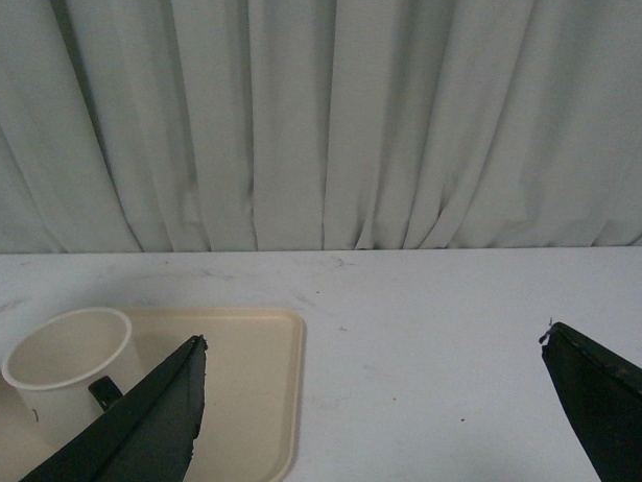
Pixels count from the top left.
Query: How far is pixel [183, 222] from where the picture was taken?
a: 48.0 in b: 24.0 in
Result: b: 24.0 in
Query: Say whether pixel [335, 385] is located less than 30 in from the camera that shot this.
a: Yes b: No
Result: a: Yes
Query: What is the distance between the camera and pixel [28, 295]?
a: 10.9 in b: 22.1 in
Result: b: 22.1 in
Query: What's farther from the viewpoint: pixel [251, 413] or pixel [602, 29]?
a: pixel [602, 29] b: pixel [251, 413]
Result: a: pixel [602, 29]
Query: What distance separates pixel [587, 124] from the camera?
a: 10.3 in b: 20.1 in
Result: b: 20.1 in
